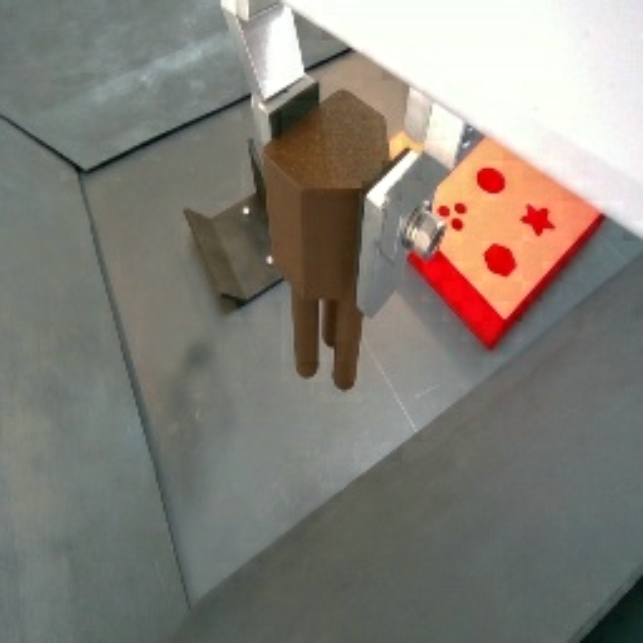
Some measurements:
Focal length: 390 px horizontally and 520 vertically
* **viewer distance to the spot at (450, 287):** 0.46 m
* **viewer distance to the spot at (46, 126):** 0.57 m
* **viewer distance to the spot at (408, 277):** 0.49 m
* **viewer distance to the spot at (270, 480):** 0.40 m
